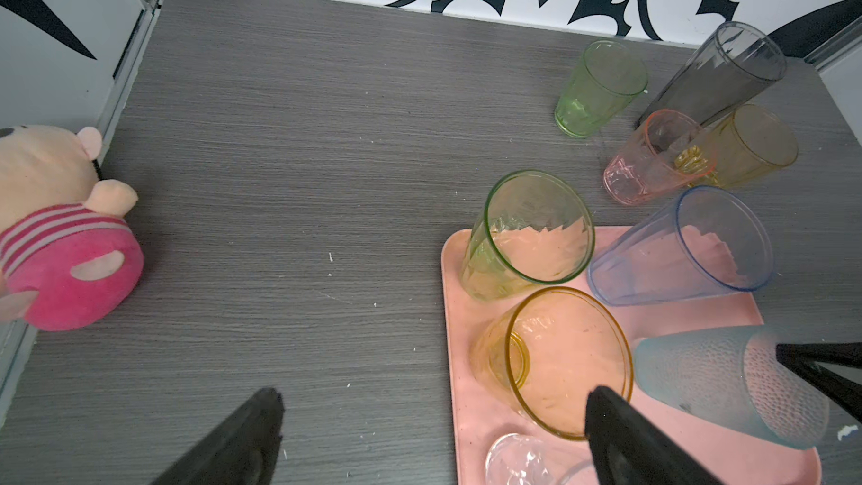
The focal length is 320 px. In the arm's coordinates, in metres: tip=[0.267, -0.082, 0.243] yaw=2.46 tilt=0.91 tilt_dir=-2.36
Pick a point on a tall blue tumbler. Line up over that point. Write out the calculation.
Tall blue tumbler: pixel (705, 219)
Going straight down, the gripper lands at: (393, 392)
Gap right in the image ≈ 0.261 m
Gap up in the image ≈ 0.127 m
Image right, in the arm's axes = (cos(yaw), sin(yaw)) = (cos(2.46), sin(2.46)) = (-0.777, 0.630)
Image up, in the arm's axes = (-sin(yaw), cos(yaw)) = (-0.630, -0.777)
Move = gap right × image right + gap up × image up = 0.261 × (-0.777, 0.630) + 0.127 × (-0.630, -0.777) = (-0.283, 0.066) m
Goal = tip + move = (0.267, -0.082) + (-0.283, 0.066) = (-0.016, -0.016) m
Length of the move = √((-0.283)² + 0.066²) = 0.291 m
Already lined up (within 0.02 m)? 0.291 ≥ 0.02, so no
